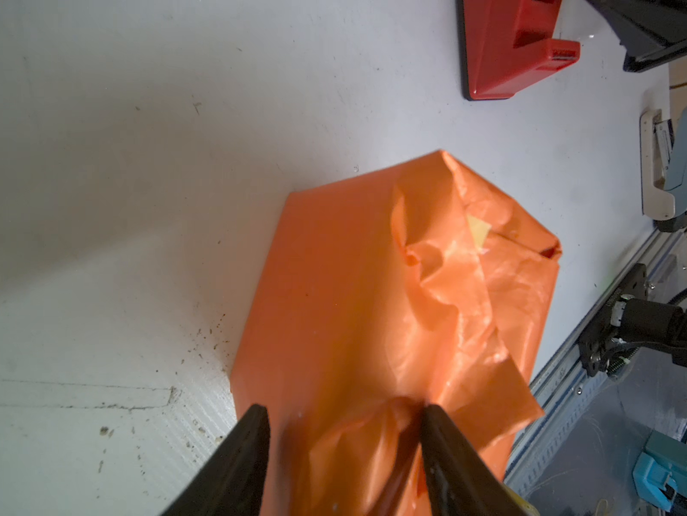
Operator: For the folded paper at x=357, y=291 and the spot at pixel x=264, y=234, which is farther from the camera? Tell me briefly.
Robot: the spot at pixel x=264, y=234
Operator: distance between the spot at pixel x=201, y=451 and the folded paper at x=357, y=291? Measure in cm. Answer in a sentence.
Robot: I get 17.6 cm.
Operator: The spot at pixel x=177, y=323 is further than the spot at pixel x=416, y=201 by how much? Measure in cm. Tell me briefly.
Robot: Something like 8.9 cm.
